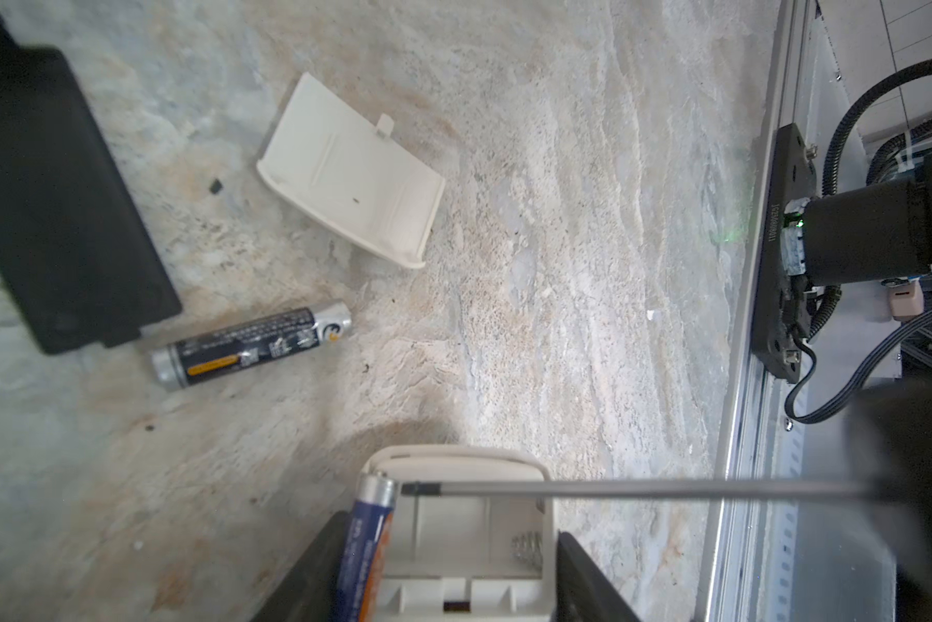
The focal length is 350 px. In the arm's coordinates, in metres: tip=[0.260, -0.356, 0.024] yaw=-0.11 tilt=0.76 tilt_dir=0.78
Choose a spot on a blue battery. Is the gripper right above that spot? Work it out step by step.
Blue battery: at (368, 533)
Spot straight below the gripper: (410, 509)
Offset right in the image ≈ -0.024 m
Offset up in the image ≈ 0.009 m (measured parallel to the ground, though from here the point appears below the landing spot)
Image right, in the arm's axes = (cos(yaw), sin(yaw)) = (cos(-0.11), sin(-0.11)) = (0.994, -0.110)
Image up, in the arm's axes = (-sin(yaw), cos(yaw)) = (0.110, 0.994)
Move = offset right · image right + offset up · image up = -0.024 · (0.994, -0.110) + 0.009 · (0.110, 0.994) = (-0.023, 0.012) m
Target = tip + move = (0.260, -0.356) + (-0.023, 0.012) = (0.237, -0.344) m
Distance to move = √((-0.023)² + 0.012²) = 0.026 m
Lined up (within 0.02 m)? 0.026 ≥ 0.02, so no
